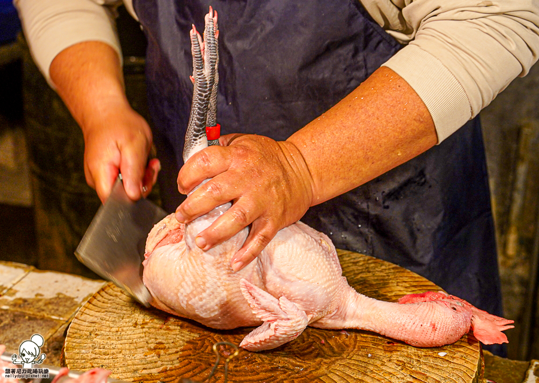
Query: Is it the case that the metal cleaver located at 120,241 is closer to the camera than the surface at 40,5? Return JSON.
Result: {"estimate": true}
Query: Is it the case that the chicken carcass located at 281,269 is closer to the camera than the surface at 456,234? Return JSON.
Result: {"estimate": true}
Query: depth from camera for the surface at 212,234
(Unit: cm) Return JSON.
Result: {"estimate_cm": 70.3}
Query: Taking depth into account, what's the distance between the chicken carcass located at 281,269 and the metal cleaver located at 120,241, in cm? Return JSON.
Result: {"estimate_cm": 17.1}
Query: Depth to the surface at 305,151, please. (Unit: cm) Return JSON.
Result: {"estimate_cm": 74.6}
